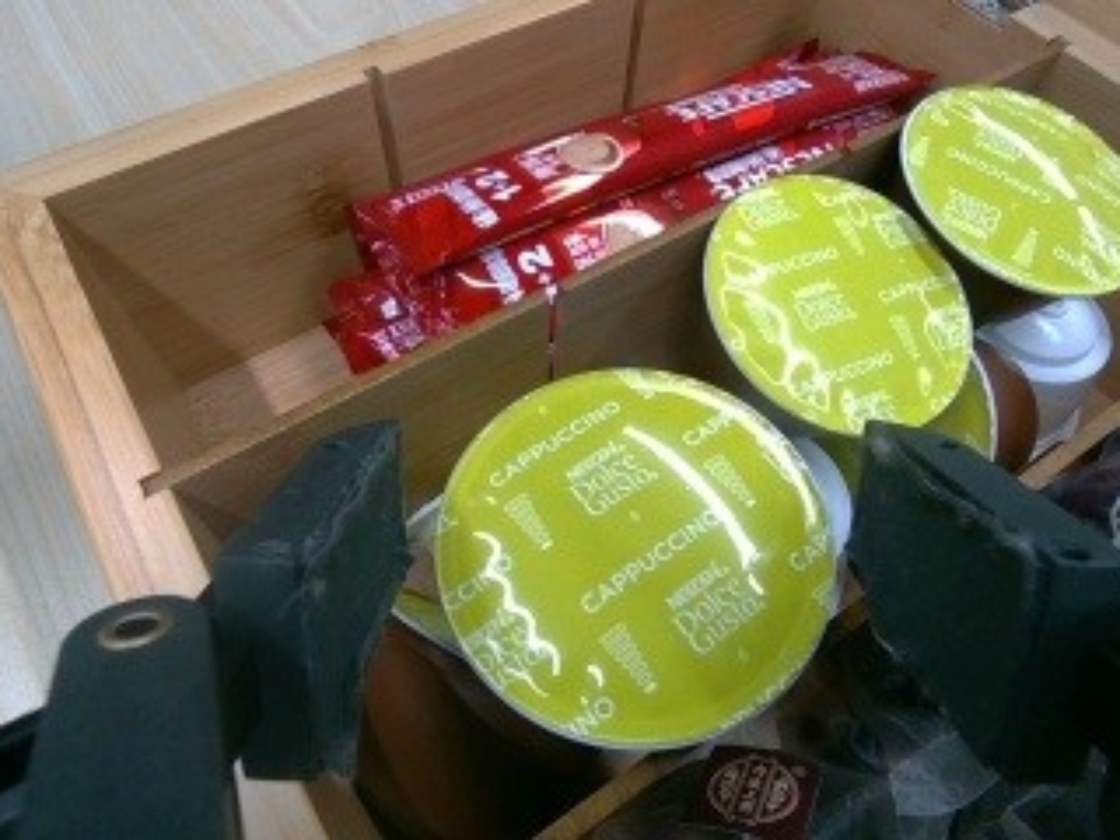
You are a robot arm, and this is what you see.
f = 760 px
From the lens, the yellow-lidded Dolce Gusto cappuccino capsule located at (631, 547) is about 3.9 inches away.
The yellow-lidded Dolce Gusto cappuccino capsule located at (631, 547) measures 1.8 inches across.
